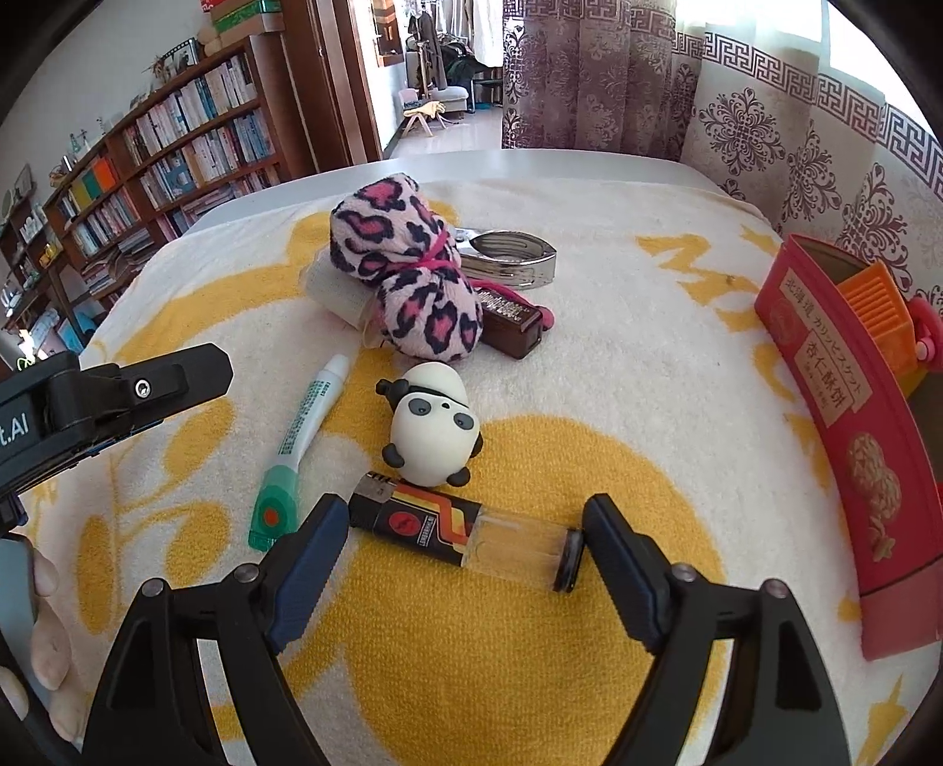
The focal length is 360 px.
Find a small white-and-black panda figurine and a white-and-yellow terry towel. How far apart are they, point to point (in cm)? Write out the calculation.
Small white-and-black panda figurine: at (431, 429), depth ~ 11.8 cm
White-and-yellow terry towel: at (619, 283), depth ~ 19.6 cm
Difference in the image plane ~ 13.1 cm
Depth difference = 19.6 - 11.8 = 7.8 cm
Total distance = sqrt(difference in the image plane**2 + depth difference**2) = sqrt(13.1**2 + 7.8**2) = 15.2 cm
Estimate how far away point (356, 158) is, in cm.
122.9
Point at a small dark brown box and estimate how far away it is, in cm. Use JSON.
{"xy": [509, 322], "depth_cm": 15.6}
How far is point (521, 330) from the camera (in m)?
0.15
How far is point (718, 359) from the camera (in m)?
0.16
